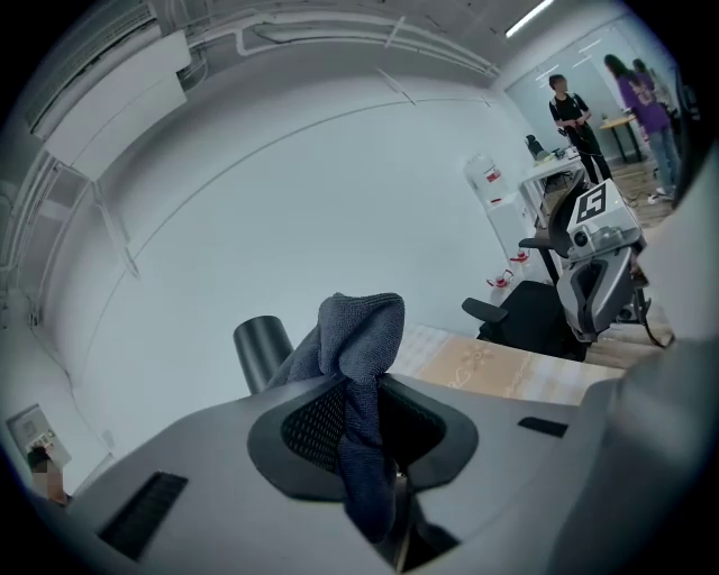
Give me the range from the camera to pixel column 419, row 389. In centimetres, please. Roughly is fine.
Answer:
8
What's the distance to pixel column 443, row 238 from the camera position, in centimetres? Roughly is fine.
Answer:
112
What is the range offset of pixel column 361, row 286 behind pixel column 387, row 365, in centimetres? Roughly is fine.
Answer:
85
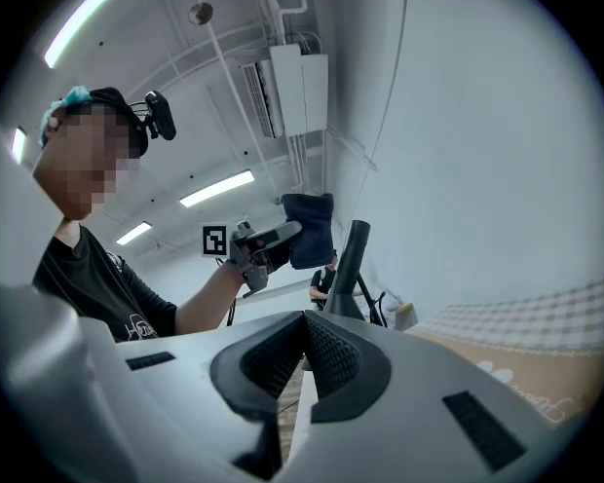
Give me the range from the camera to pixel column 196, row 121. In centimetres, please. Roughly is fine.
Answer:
141
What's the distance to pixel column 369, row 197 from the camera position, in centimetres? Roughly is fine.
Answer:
158
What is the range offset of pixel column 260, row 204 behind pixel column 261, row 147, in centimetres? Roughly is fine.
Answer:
102
